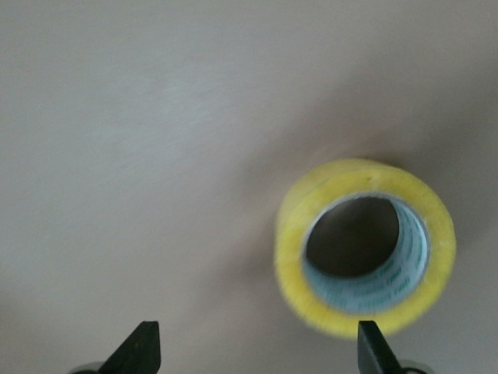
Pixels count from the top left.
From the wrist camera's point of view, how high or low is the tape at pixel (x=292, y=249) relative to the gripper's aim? 3.4 cm up
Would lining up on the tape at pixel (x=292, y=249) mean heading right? Yep
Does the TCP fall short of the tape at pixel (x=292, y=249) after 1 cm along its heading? Yep
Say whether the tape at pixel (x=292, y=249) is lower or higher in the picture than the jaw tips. Higher
